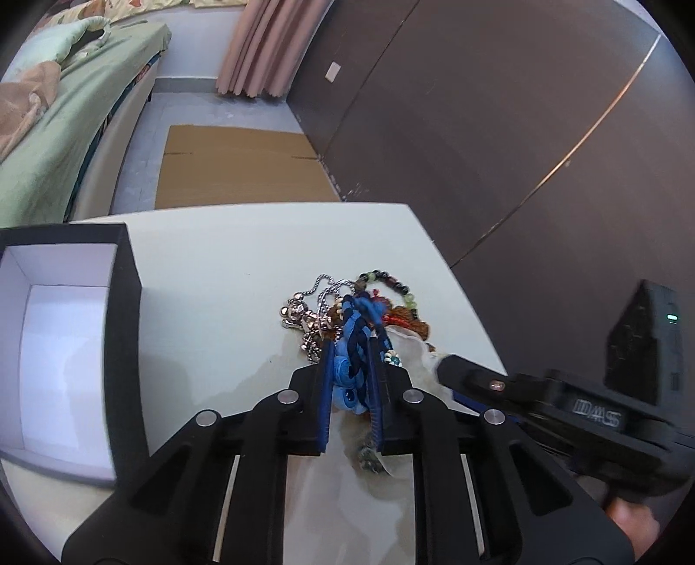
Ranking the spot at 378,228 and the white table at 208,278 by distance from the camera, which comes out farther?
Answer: spot at 378,228
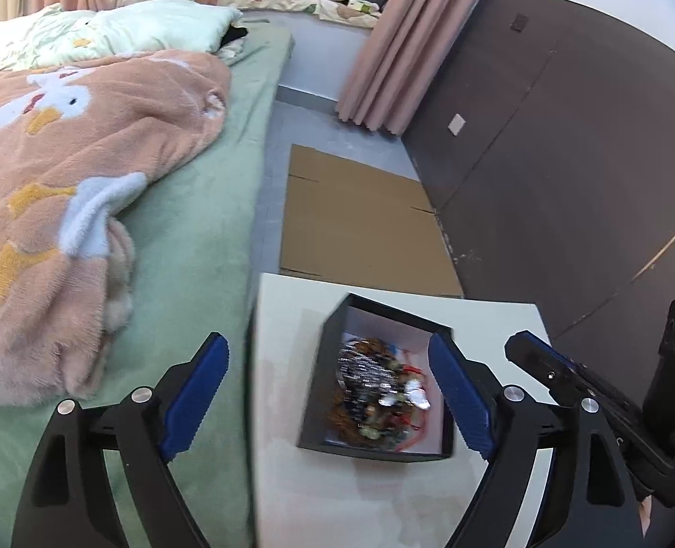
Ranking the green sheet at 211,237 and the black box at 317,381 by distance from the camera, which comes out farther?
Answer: green sheet
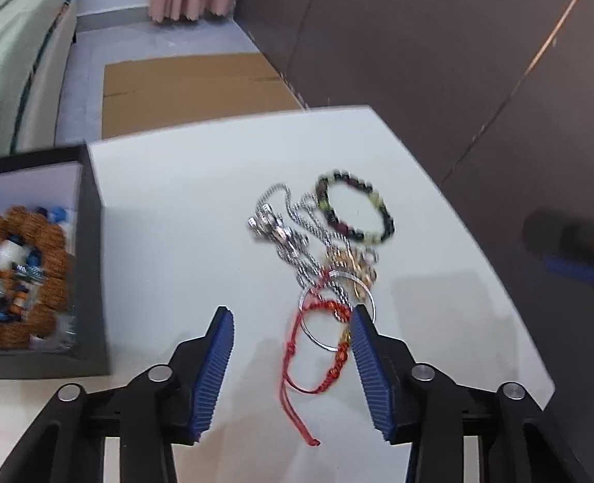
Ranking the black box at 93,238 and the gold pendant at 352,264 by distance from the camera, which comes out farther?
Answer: gold pendant
